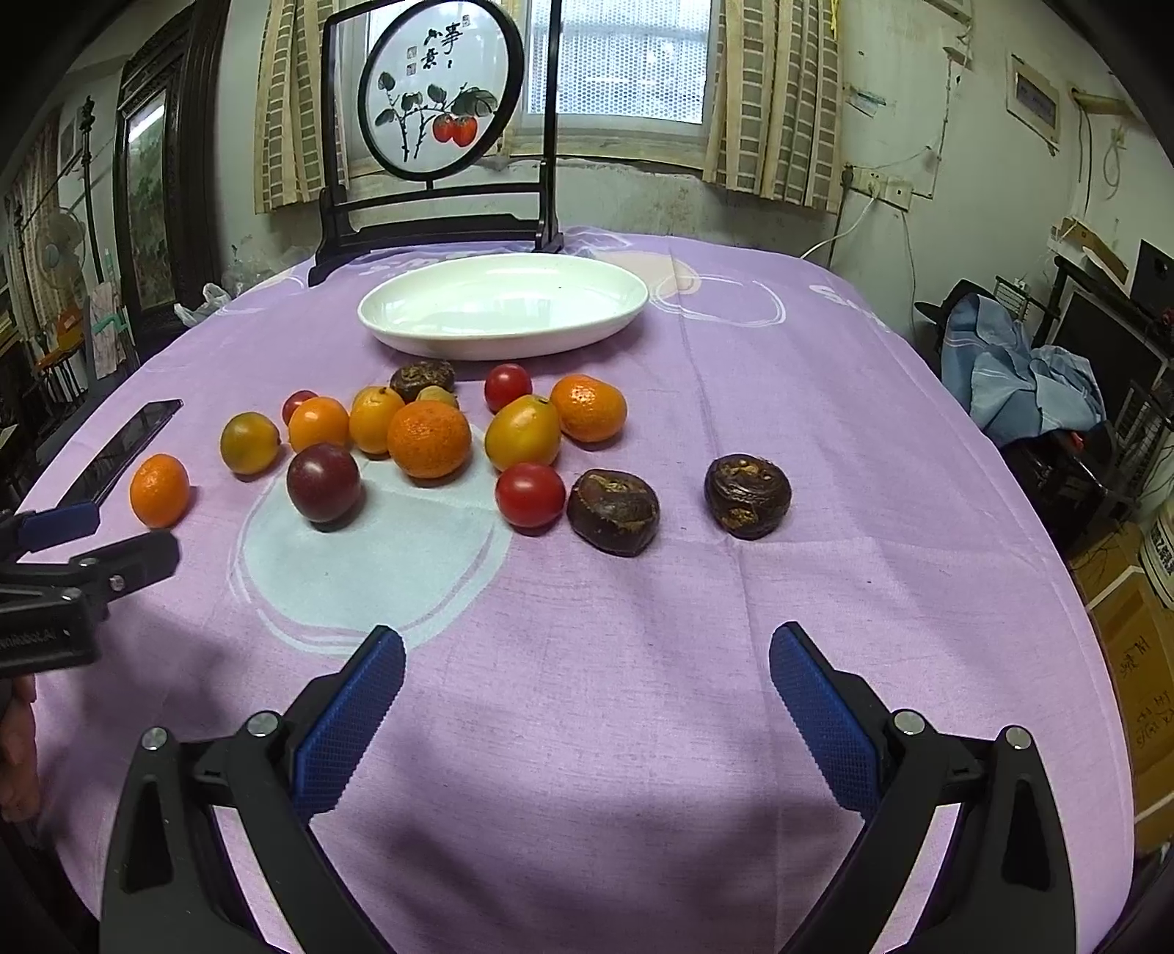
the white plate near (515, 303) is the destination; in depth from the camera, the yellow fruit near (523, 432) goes farther
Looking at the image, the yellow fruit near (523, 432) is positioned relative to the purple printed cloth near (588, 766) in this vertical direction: up.
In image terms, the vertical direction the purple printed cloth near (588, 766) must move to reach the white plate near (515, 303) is up.
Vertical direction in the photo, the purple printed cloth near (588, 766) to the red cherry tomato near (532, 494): up.
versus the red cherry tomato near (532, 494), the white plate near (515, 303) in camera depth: farther
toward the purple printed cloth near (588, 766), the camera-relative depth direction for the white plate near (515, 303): closer
